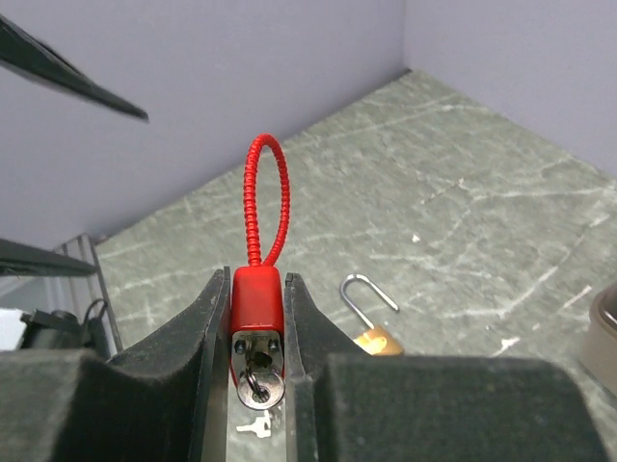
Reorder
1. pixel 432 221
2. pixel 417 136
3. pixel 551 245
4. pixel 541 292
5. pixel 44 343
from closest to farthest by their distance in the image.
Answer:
pixel 44 343
pixel 541 292
pixel 551 245
pixel 432 221
pixel 417 136

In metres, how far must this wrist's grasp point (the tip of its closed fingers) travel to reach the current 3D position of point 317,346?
0.070

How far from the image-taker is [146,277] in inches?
25.55

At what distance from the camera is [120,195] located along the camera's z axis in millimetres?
718

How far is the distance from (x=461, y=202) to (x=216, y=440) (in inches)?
23.69

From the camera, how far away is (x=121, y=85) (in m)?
0.606

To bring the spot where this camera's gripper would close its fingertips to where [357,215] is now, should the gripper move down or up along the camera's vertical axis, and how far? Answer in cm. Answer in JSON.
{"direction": "up", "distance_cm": 4.2}

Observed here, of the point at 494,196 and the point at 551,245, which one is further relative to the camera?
the point at 494,196

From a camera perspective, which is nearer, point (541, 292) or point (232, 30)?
point (541, 292)

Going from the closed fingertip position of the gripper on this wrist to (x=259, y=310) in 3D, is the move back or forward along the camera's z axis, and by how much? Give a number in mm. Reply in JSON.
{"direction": "back", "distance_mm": 23}

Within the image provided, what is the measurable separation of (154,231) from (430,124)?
1.684 feet

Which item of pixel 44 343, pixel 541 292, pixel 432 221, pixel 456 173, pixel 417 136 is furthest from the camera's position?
pixel 417 136

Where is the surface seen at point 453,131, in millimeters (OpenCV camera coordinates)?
(242, -168, 719)

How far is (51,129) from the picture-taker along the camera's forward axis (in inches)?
23.29

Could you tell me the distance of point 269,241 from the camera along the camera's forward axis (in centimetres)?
64.7

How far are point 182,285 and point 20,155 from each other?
0.310 meters

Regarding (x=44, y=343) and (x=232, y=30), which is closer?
(x=44, y=343)

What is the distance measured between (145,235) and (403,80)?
0.573m

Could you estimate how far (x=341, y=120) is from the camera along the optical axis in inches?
31.29

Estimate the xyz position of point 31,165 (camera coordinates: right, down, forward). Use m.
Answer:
(-0.424, -0.101, 0.606)

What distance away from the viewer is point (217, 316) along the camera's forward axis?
0.100 m

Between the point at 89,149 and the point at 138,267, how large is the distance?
0.203 meters

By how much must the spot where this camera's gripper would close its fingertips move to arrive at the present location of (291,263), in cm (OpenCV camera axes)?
(-0.9, 2.9, 46.6)

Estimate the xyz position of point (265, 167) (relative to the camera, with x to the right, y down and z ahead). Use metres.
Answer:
(-0.079, -0.114, 0.753)

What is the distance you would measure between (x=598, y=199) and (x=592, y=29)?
0.216 meters

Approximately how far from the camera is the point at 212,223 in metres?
0.693

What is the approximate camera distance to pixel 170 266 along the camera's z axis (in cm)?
65.5
